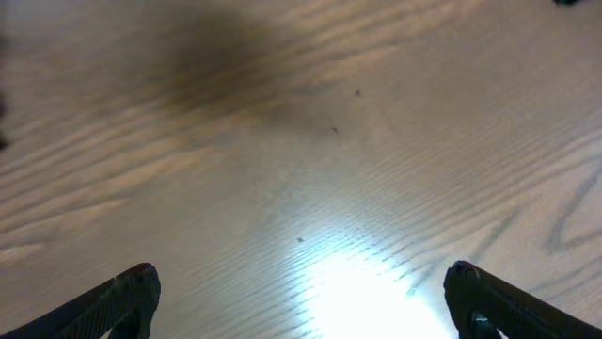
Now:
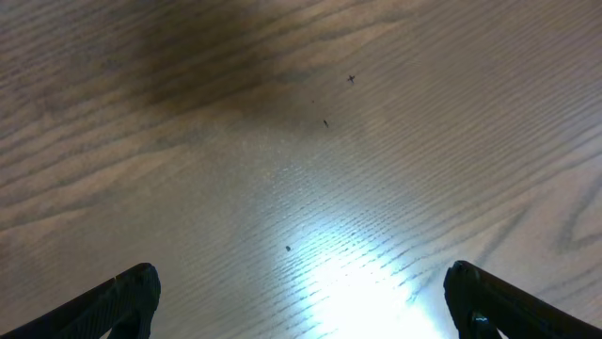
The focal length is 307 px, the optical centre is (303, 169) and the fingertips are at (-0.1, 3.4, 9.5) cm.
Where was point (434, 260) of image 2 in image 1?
[431, 255]
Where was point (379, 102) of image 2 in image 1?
[382, 113]
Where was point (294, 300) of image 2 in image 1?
[304, 288]
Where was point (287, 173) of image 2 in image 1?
[300, 173]
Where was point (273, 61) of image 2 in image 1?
[290, 77]
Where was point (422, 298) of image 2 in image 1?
[421, 291]
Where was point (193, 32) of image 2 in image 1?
[222, 52]
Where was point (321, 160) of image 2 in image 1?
[330, 162]
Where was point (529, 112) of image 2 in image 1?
[516, 124]
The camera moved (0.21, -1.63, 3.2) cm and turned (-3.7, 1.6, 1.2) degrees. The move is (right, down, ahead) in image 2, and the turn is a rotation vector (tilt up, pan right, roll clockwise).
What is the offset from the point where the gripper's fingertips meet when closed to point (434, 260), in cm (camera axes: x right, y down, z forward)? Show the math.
Match in image 1: (431, 255)
Lens distortion: small
With the camera's turn undone = (431, 255) rotated by (3.7, -1.6, -1.2) degrees = (421, 231)
Parallax in y = 231 - 260 = -29 px
Pixels from centre = 231 - 169 = 62 px
Depth = (focal length * move down - pixels from centre * move ahead) / parallax = (307 * (-1.63) - 62 * 3.2) / (-29) = (-500.41 - 198.4) / (-29) = -698.81 / (-29) = 24.1 cm
Right of the camera = (x - centre x) * depth / focal length = (434 - 303) * 24.1 / 307 = 10.3 cm
Down from the camera = (y - centre y) * depth / focal length = (260 - 169) * 24.1 / 307 = 7.1 cm
Offset = (right, down, depth) - fingertips = (10.3, 7.1, 24.1) - (-0.1, 3.4, 9.5) = (10.4, 3.7, 14.6) cm
Would the fingertips close on that exact spot? no
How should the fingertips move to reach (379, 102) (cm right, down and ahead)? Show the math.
Match in image 1: (382, 113)
Lens distortion: small
With the camera's turn undone = (382, 113) rotated by (3.7, -1.6, -1.2) degrees = (373, 91)
Parallax in y = 91 - 102 = -11 px
Pixels from centre = 91 - 169 = -78 px
Depth = (focal length * move down - pixels from centre * move ahead) / parallax = (307 * (-1.63) - (-78) * 3.2) / (-11) = (-500.41 - (-249.6)) / (-11) = -250.81 / (-11) = 22.8 cm
Right of the camera = (x - centre x) * depth / focal length = (379 - 303) * 22.8 / 307 = 5.6 cm
Down from the camera = (y - centre y) * depth / focal length = (102 - 169) * 22.8 / 307 = -5.0 cm
Offset = (right, down, depth) - fingertips = (5.6, -5.0, 22.8) - (-0.1, 3.4, 9.5) = (5.7, -8.4, 13.3) cm
Would the fingertips close on that exact spot? no
